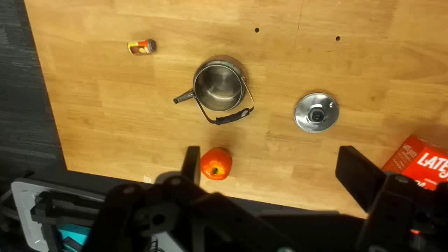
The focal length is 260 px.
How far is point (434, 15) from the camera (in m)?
0.462
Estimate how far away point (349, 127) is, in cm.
58.5
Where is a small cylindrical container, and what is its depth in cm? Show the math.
Location: (142, 47)
Opposite edges: (128, 48), (156, 45)
Span in pixels = √((156 - 128)² + (48 - 45)²) = 28 px
True span ≈ 6.1 cm
Distance from the camera = focal length × true span / span in pixels = 260 × 6.1 / 28 = 56.6 cm
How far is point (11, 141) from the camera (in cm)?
184.0
